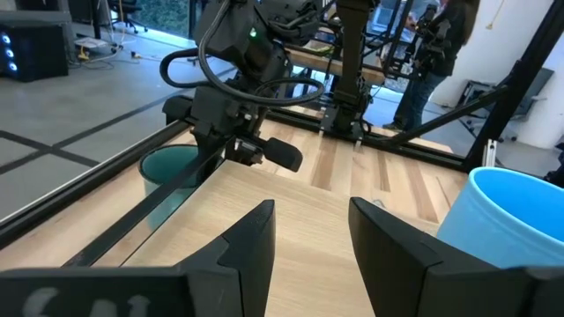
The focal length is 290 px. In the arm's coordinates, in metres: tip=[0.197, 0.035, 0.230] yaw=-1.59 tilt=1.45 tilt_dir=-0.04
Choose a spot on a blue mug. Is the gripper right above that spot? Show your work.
Blue mug: at (520, 224)
Spot straight below the gripper: below the image
Gap right in the image ≈ 0.114 m
Gap up in the image ≈ 0.026 m
Image right, in the arm's axes = (cos(yaw), sin(yaw)) = (cos(-1.59), sin(-1.59)) = (-0.019, -1.000)
Image up, in the arm's axes = (-sin(yaw), cos(yaw)) = (1.000, -0.019)
Move = gap right * image right + gap up * image up = 0.114 * (-0.019, -1.000) + 0.026 * (1.000, -0.019) = (0.024, -0.114) m
Target = tip + move = (0.197, 0.035) + (0.024, -0.114) = (0.221, -0.079) m
Length of the move = sqrt(0.024^2 + (-0.114)^2) = 0.116 m
Lined up (within 0.02 m)? 0.116 >= 0.02, so no
